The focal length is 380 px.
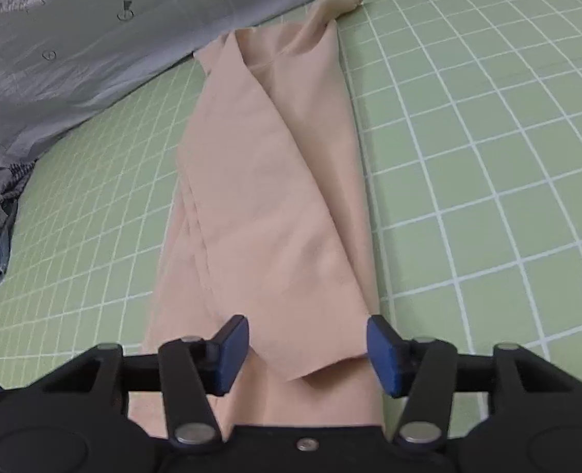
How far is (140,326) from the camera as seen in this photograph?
0.297 metres

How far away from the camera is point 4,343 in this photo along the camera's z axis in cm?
41.5

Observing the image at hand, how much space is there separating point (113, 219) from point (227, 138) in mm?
179

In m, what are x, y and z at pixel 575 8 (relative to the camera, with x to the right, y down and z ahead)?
(0.280, -0.227, 0.253)

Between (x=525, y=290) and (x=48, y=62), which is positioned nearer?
(x=525, y=290)

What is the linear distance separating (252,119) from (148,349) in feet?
0.686

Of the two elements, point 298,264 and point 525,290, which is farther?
point 298,264

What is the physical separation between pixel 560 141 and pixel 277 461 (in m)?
0.257

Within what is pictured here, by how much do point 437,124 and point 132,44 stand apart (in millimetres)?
535

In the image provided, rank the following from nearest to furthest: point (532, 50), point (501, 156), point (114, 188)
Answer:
point (501, 156) < point (532, 50) < point (114, 188)

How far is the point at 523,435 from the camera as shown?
48mm

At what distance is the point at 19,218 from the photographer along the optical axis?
2.034 feet

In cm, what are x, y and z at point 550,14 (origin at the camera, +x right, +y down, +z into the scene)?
(25.1, -21.7, 26.5)

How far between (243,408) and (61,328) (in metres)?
0.268

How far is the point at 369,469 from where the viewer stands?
1.91 inches

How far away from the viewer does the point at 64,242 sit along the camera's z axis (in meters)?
0.450

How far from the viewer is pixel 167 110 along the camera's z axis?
49.0cm

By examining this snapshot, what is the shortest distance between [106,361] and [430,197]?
21.0 cm

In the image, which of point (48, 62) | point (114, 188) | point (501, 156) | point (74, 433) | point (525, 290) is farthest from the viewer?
point (48, 62)

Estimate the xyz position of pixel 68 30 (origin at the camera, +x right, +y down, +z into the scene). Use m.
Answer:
(-0.386, -0.345, 0.506)

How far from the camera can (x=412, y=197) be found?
0.788ft

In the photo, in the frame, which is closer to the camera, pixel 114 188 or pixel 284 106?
pixel 284 106

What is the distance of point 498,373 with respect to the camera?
7.3 cm
